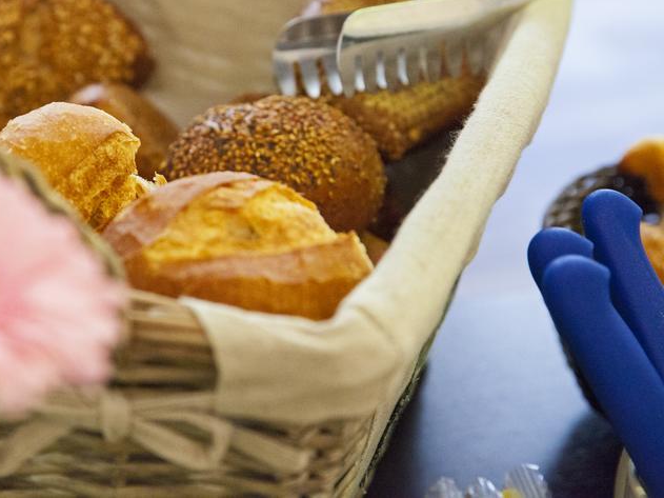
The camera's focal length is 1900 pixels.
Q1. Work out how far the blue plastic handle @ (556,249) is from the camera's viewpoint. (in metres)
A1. It's roughly 0.686 m from the lens.

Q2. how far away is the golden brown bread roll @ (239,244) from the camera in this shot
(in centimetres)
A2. Approximately 67.7 cm.

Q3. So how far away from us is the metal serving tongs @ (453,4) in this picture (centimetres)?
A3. The depth is 87.2 cm.

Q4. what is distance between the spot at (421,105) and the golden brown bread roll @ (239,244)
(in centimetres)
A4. Roughly 26.1 cm.

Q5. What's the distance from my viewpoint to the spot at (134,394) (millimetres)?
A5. Close to 591 mm.

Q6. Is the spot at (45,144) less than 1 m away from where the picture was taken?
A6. yes

